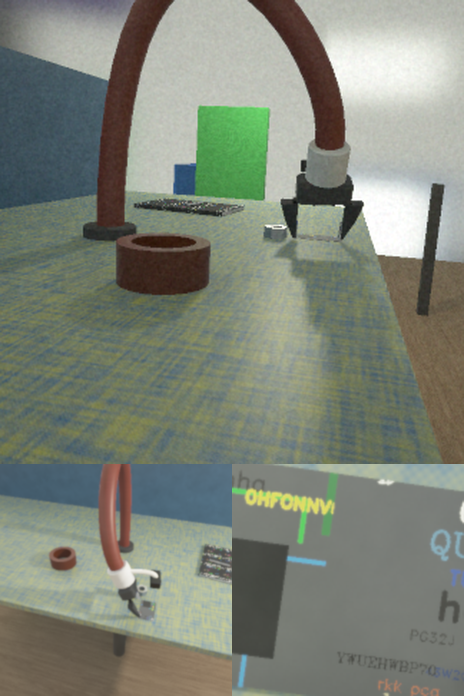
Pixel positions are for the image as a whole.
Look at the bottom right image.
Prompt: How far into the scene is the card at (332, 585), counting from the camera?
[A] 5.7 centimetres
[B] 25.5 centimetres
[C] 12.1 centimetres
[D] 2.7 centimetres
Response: C

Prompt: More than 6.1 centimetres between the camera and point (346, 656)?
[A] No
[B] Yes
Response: B

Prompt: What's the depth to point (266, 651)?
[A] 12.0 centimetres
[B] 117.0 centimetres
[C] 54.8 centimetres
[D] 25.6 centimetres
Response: A

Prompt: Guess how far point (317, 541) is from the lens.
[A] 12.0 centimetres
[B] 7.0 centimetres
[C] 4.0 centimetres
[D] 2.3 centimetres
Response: A

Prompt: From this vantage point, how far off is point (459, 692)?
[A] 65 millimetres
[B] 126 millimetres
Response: B

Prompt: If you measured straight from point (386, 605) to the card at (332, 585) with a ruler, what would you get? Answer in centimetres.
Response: 1.4 centimetres

